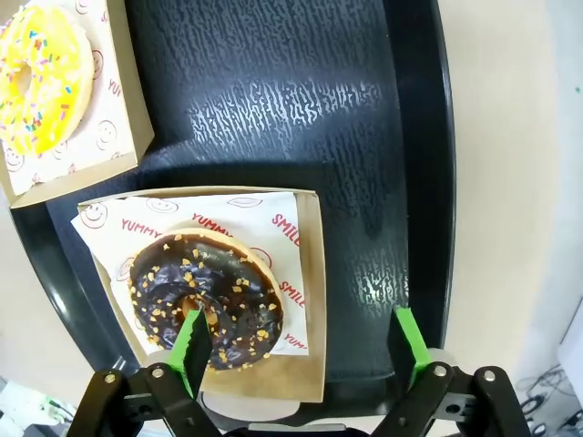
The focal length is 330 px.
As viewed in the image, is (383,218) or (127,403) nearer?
(127,403)

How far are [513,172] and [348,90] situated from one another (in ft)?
0.345

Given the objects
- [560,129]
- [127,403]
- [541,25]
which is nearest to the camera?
[127,403]

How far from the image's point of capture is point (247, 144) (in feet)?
0.547

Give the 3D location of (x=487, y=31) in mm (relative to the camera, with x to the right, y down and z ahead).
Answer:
(100, -100, 128)

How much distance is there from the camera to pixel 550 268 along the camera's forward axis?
179 mm

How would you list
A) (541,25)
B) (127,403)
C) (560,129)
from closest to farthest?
(127,403) < (541,25) < (560,129)

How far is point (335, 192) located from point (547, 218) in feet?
0.456

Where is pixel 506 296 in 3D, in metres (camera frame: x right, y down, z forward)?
(0.149, 0.049, 0.192)

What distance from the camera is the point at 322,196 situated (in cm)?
17.3

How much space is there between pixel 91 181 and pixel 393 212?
0.531ft

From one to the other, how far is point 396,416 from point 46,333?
0.378m

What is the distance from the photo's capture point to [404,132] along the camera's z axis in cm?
15.3

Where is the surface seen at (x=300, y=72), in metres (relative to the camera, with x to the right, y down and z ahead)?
(0.004, -0.074, 0.148)

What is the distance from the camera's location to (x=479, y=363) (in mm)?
222

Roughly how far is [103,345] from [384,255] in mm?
250

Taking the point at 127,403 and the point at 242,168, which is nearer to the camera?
the point at 127,403

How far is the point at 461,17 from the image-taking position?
0.127 meters

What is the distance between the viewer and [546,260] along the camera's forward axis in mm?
177

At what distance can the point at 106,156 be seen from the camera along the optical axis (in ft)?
0.540

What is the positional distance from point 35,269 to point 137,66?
0.174m

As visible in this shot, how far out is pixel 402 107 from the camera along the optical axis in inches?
5.86

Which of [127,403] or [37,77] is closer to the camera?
[127,403]
